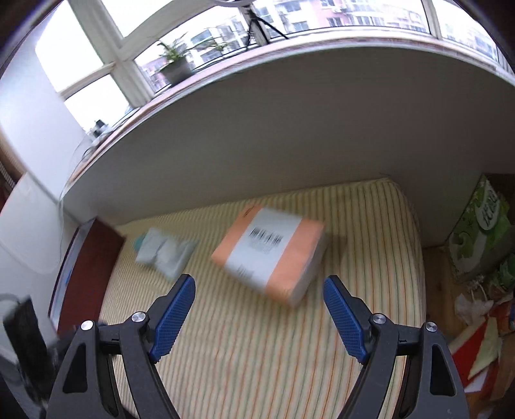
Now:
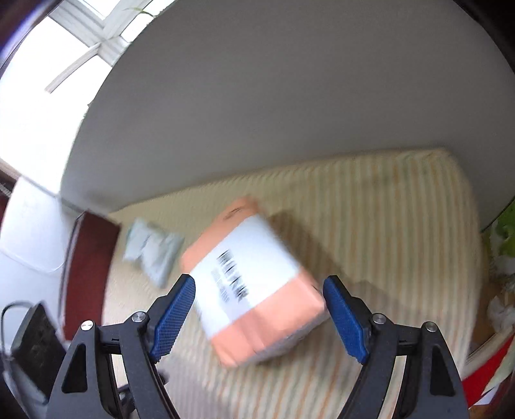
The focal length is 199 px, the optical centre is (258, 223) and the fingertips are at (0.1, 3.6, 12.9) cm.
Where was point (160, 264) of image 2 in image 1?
[176, 262]
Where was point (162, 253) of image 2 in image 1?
[178, 253]
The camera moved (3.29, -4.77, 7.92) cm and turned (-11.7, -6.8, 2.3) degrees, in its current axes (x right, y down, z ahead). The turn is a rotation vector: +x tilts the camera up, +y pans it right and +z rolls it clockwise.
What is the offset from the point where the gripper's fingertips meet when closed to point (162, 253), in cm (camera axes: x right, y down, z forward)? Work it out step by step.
In image 1: (178, 253)
Lens distortion: too large to triangulate
Estimated depth ≈ 22.8 cm
Right of the camera ≈ -12.1 cm
Down from the camera ≈ 3.9 cm
From the fingertips = (right, down, depth) - fingertips = (-12.1, 3.9, 22.8) - (0.1, 3.6, 12.9) = (-12.2, 0.3, 9.9) cm
If I closed now, would that point be between the fingertips? no
